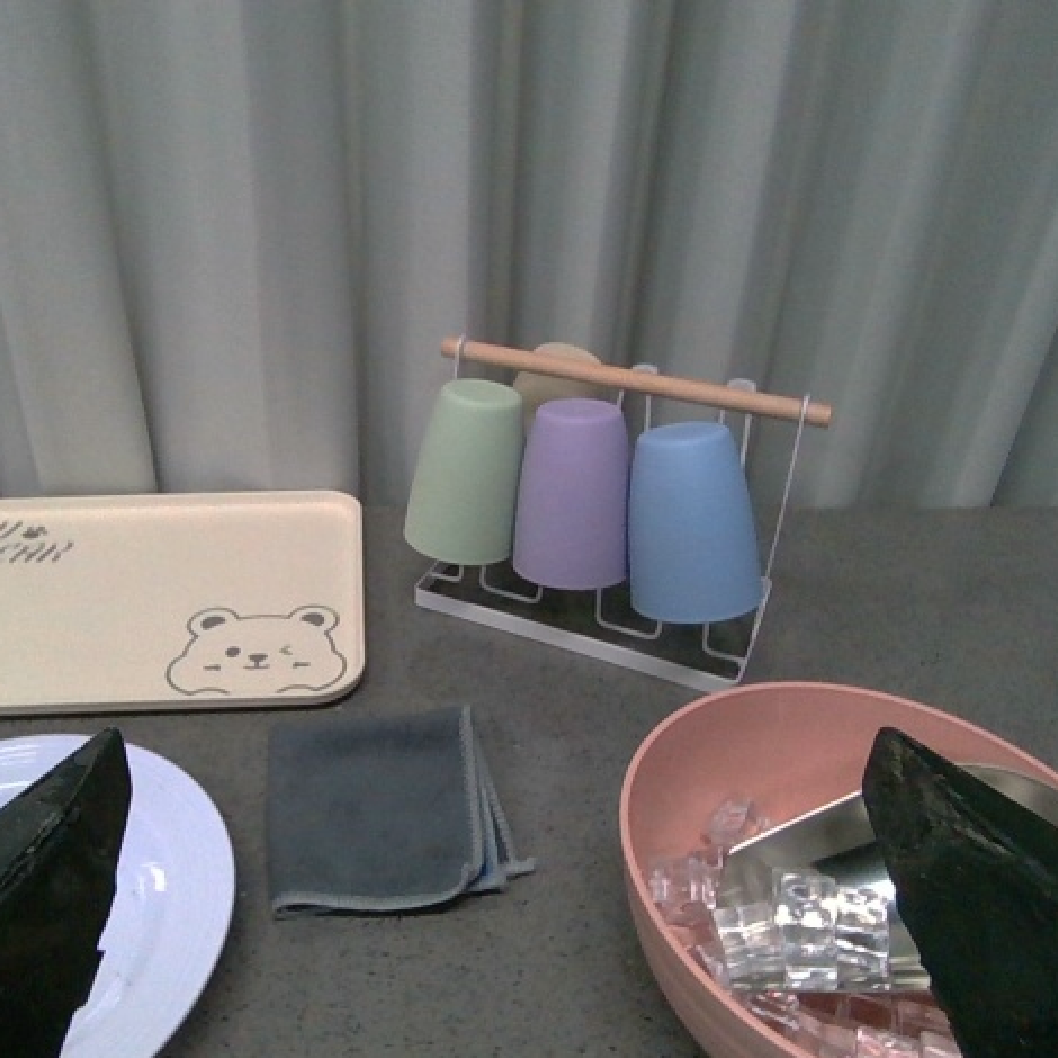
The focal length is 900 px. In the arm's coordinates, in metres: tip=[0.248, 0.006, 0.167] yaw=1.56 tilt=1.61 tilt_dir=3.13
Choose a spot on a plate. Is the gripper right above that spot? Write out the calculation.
Plate: pixel (172, 867)
Going straight down, the gripper lands: below the image
Offset right in the image ~ -0.123 m
Offset up in the image ~ 0.226 m
Image right, in the arm's axes = (cos(yaw), sin(yaw)) = (cos(1.56), sin(1.56)) = (0.011, 1.000)
Image up, in the arm's axes = (-sin(yaw), cos(yaw)) = (-1.000, 0.011)
Move = offset right * image right + offset up * image up = -0.123 * (0.011, 1.000) + 0.226 * (-1.000, 0.011) = (-0.227, -0.121) m
Goal = tip + move = (0.248, 0.006) + (-0.227, -0.121) = (0.021, -0.115) m
Distance to move = sqrt((-0.227)**2 + (-0.121)**2) = 0.257 m
Lined up (within 0.02 m)? 0.257 >= 0.02, so no
